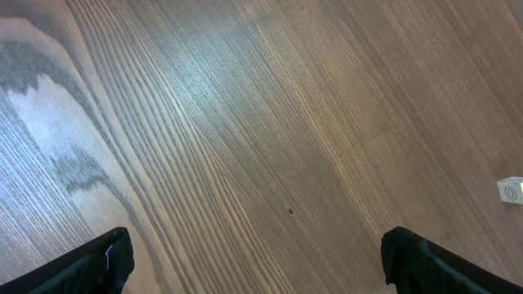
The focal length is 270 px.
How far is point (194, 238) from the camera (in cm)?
30.2
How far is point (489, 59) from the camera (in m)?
0.392
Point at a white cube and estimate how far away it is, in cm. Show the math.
Position in the image: (509, 184)
Opposite edges: (510, 177), (510, 202)
Size in the image = 202 - 177 = 25 px
Actual size ~ 3.5 cm
Depth = focal length * actual size / size in the image = 270 * 3.5 / 25 = 37.8 cm
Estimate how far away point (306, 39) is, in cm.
34.3
